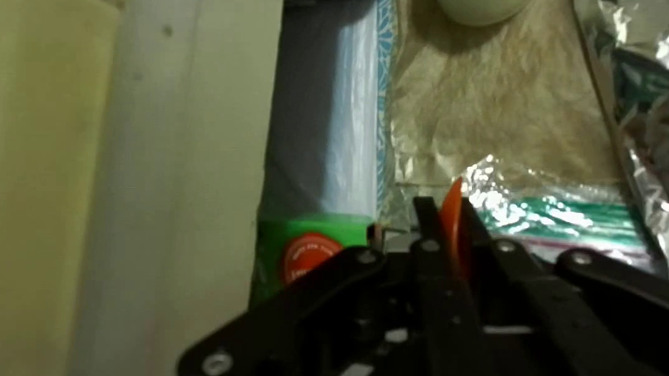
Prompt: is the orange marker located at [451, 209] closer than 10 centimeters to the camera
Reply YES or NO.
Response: NO

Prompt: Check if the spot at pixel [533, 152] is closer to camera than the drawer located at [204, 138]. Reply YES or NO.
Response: NO

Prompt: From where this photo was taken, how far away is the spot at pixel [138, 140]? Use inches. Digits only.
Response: 3.9

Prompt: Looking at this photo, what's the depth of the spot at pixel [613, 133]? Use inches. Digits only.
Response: 7.5

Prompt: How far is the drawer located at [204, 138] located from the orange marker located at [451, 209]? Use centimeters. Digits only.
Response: 8.5

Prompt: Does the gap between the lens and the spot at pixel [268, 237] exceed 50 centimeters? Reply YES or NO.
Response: NO

